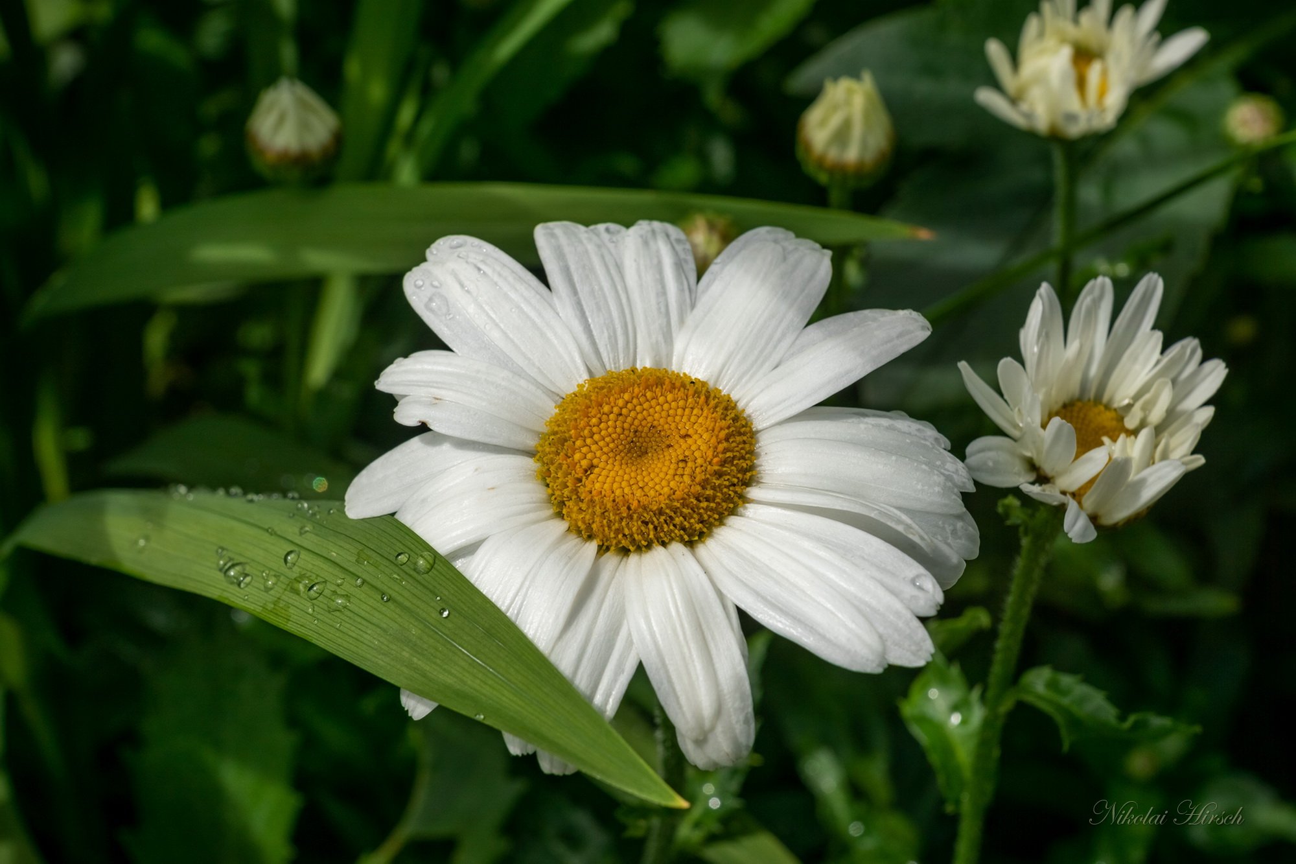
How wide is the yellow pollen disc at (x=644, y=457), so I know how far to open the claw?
21 mm
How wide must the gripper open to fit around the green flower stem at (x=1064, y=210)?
3 mm
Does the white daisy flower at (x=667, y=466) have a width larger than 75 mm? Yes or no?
No
